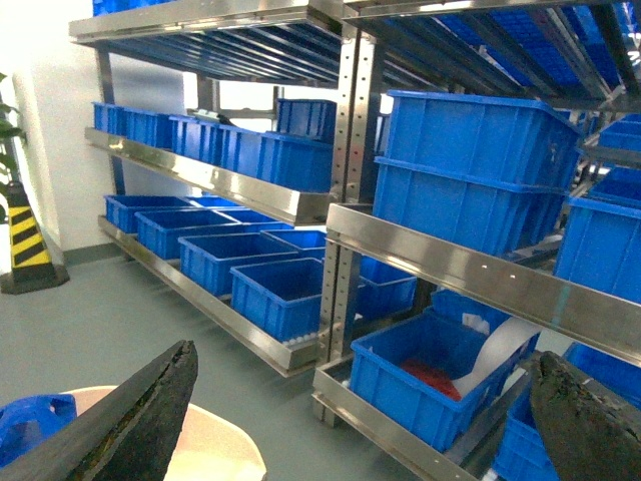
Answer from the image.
Tell me: the spot at 400,78 or the spot at 345,79, which is nearer the camera?
spot at 345,79
The spot at 293,123 vs the spot at 208,159: how much deeper into the scene is the first (feet)? Just the number.
1.3
Estimate the true distance between the spot at 345,79 and the spot at 293,123. I need it in feet. Just the number.
2.9
distance from camera to the spot at 254,292 (feet)? Just the number.
5.1
How far does the spot at 467,312 lie from the point of view of this shot (feet)? Just the number.
5.1
camera to the spot at 336,288 distance pls
I need it in feet. Just the number.
4.5
